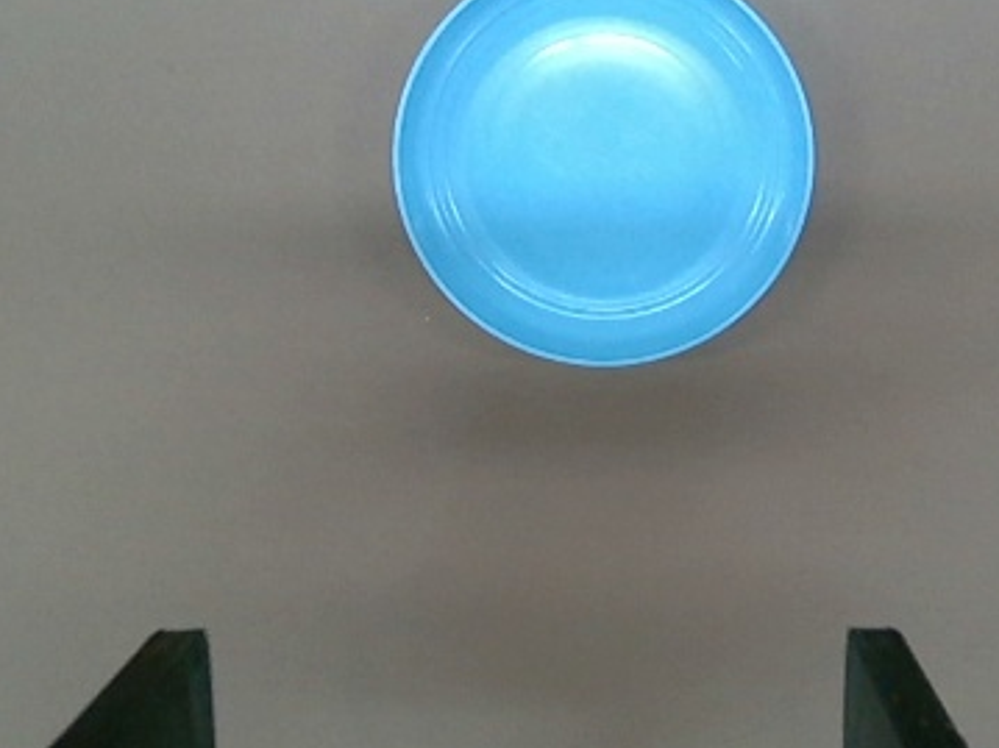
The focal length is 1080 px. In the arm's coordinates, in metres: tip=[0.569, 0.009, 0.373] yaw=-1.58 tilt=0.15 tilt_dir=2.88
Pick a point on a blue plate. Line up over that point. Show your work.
Blue plate: pixel (602, 157)
Spot straight below the gripper: (605, 192)
Error right in the image ≈ 0.000 m
Error up in the image ≈ 0.017 m
Image right, in the arm's axes = (cos(yaw), sin(yaw)) = (cos(-1.58), sin(-1.58)) = (-0.009, -1.000)
Image up, in the arm's axes = (-sin(yaw), cos(yaw)) = (1.000, -0.009)
Move = error right × image right + error up × image up = 0.000 × (-0.009, -1.000) + 0.017 × (1.000, -0.009) = (0.017, 0.000) m
New position = tip + move = (0.569, 0.009) + (0.017, 0.000) = (0.586, 0.009) m
Length of the move = √(0.017² + 0.000²) = 0.017 m
Already lined up (within 0.02 m)? 0.017 < 0.02, so yes
